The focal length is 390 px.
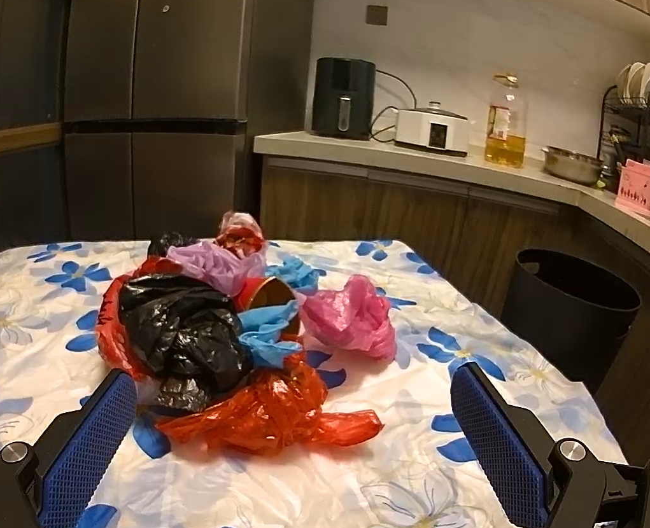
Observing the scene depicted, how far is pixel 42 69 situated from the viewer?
3.249 ft

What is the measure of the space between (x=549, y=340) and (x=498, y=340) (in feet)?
0.26

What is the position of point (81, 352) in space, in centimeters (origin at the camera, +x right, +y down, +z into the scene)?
(-23.7, 8.7, 32.0)

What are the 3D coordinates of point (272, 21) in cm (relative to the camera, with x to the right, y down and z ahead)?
(-14.8, -75.1, 102.8)

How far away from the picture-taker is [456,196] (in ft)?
3.44

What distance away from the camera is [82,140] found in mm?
1085

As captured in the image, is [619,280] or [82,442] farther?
[619,280]

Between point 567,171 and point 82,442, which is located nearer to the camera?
point 82,442

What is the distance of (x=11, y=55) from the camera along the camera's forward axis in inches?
32.78

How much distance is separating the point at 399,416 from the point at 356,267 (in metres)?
0.35

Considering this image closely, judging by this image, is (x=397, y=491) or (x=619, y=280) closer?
(x=397, y=491)

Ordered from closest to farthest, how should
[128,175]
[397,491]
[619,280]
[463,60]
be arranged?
[397,491] < [619,280] < [128,175] < [463,60]

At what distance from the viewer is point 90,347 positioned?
331mm

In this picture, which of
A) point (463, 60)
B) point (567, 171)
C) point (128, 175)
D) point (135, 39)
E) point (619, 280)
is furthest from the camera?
point (463, 60)

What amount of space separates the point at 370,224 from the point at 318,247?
0.44 meters

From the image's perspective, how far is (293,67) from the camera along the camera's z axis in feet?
4.32

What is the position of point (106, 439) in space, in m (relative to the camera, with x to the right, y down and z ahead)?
(-0.057, 0.047, 0.084)

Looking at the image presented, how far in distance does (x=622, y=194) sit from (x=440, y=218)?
0.59 meters

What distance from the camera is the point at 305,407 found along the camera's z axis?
0.27 meters

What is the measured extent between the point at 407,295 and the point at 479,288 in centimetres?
66.0

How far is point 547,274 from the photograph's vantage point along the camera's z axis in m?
0.61

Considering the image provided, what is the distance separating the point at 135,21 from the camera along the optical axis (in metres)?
0.90

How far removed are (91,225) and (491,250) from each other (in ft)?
4.34
